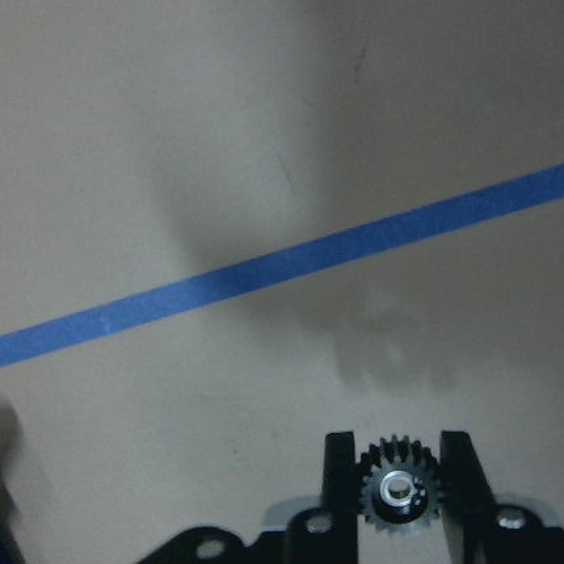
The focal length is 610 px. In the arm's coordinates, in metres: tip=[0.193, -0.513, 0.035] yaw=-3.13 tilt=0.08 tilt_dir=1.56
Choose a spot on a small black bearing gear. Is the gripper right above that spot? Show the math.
Small black bearing gear: pixel (396, 496)
Where the gripper would land: (396, 469)
Gap right in the picture ≈ 0.000 m
Gap up in the picture ≈ -0.003 m
Picture right, in the arm's axes = (cos(yaw), sin(yaw)) = (cos(-3.13), sin(-3.13)) = (-1.000, -0.012)
Picture up, in the arm's axes = (-sin(yaw), cos(yaw)) = (0.012, -1.000)
Move = gap right * picture right + gap up * picture up = 0.000 * (-1.000, -0.012) + (-0.003) * (0.012, -1.000) = (0.000, 0.003) m
New position = tip + move = (0.193, -0.513) + (0.000, 0.003) = (0.193, -0.510) m
Length of the move = sqrt(0.000^2 + 0.003^2) = 0.003 m
Lined up (within 0.02 m)? 0.003 < 0.02, so yes
